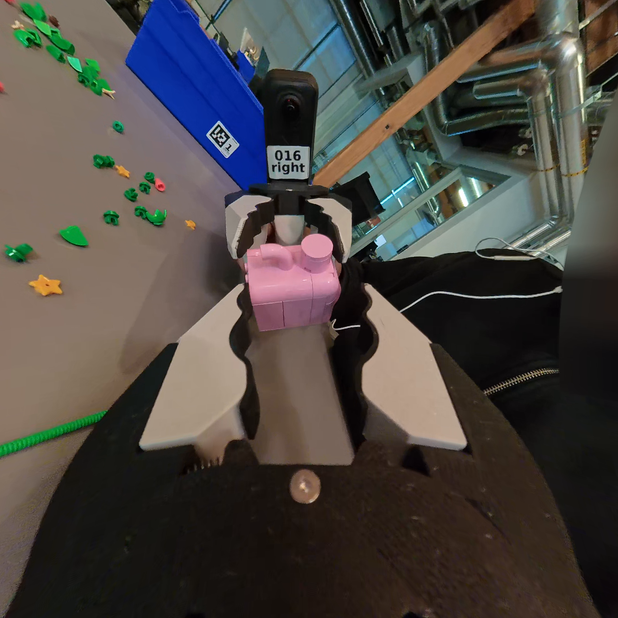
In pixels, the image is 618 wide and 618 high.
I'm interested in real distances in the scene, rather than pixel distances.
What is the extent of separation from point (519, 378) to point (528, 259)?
0.169 metres

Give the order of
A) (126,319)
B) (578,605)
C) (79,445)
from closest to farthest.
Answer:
(578,605) < (79,445) < (126,319)

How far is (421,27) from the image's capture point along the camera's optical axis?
10.607 ft

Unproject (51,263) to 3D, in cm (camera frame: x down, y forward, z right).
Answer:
(-2.1, 12.0, -11.9)

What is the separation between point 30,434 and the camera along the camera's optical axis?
0.276 ft

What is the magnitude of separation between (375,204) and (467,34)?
2.884 m

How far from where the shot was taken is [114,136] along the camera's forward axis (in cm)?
22.3

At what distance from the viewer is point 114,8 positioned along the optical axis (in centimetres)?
261.2

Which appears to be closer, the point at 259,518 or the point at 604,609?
the point at 259,518

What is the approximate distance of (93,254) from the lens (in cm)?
14.1

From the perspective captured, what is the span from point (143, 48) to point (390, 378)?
487 mm

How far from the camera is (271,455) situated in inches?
6.44

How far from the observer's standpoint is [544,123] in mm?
2114

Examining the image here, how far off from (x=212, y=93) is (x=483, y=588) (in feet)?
1.617

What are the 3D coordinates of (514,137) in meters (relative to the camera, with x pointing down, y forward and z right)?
(-1.945, 2.949, 2.329)

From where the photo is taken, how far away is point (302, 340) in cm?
30.0

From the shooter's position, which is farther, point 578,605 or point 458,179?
point 458,179

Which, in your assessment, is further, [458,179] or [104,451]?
[458,179]

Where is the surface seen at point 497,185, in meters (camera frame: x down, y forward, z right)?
(-1.346, 2.842, 2.068)

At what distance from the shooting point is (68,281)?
0.122 m

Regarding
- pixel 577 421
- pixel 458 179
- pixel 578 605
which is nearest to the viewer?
pixel 578 605

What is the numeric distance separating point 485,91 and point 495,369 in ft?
11.006

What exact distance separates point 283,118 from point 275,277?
172 millimetres
